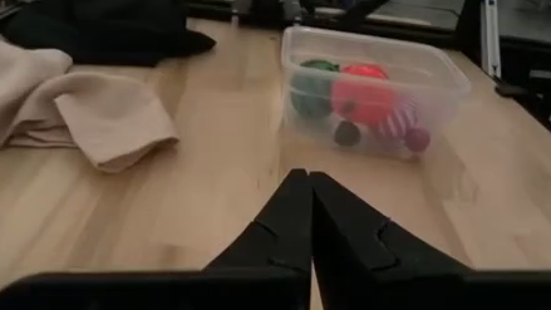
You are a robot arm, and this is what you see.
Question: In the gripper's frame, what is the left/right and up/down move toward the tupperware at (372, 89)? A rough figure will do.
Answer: Right 0.08 metres; down 0.04 metres

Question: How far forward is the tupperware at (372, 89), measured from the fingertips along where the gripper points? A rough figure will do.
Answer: 0.25 metres

